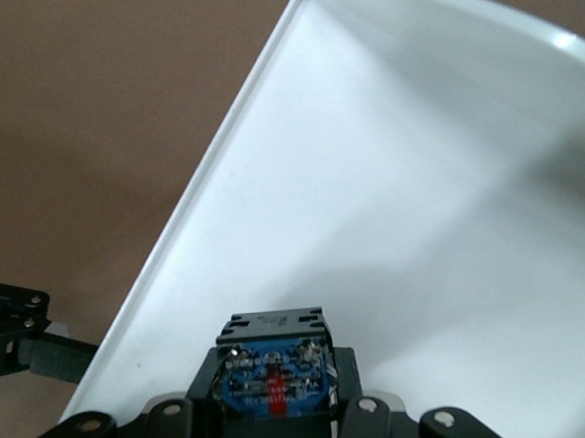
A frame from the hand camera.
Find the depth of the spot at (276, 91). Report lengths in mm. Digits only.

177

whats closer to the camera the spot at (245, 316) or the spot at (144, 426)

spot at (144, 426)

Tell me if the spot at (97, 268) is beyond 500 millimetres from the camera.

nope

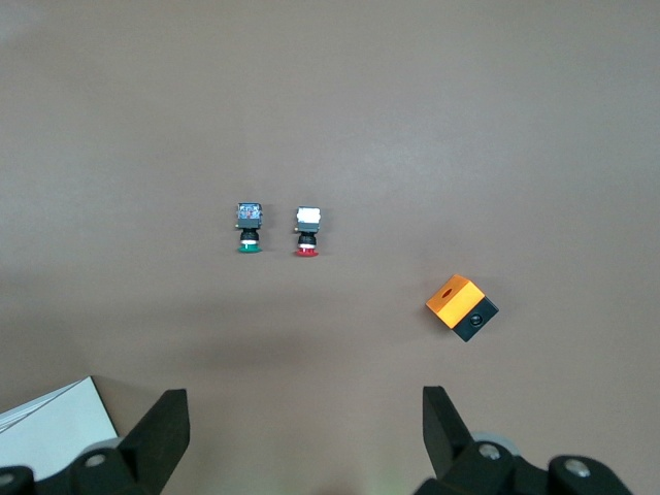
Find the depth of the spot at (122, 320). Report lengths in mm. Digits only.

682

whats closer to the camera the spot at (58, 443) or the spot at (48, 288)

spot at (58, 443)

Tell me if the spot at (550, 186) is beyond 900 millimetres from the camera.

nope

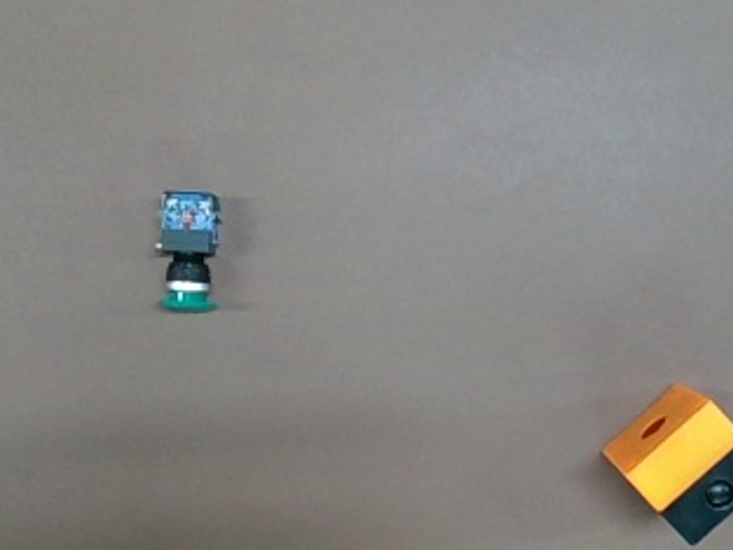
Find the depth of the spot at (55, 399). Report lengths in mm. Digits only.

650

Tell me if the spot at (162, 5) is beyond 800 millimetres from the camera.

nope

